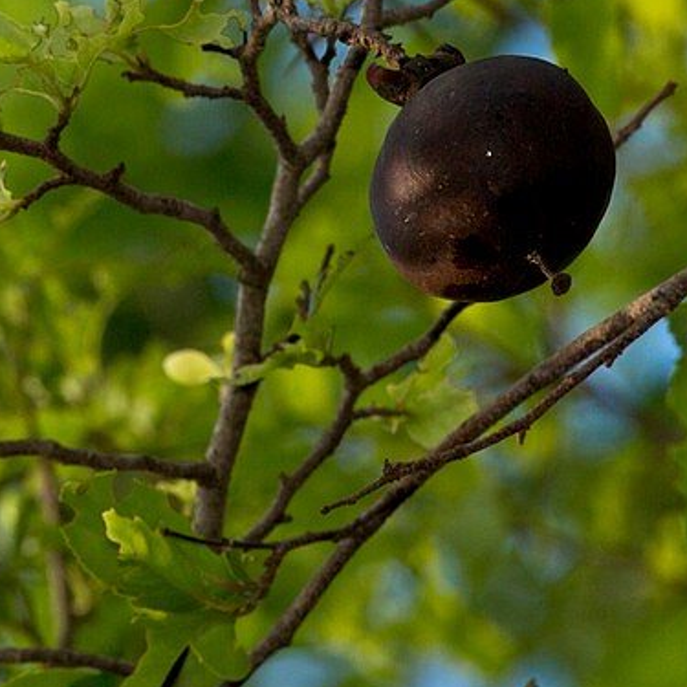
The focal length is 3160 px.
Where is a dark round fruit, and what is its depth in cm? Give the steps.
Location: (491, 180)
Opposite edges: (405, 277), (579, 83)
Span in the image = sqrt((579 - 405)^2 + (277 - 83)^2) = 261 px
True span: about 4.8 cm
Distance = focal length * true span / span in the image = 3160 * 4.8 / 261 = 58.1 cm
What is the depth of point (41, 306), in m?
0.954
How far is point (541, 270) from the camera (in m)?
0.593
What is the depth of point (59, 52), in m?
0.619
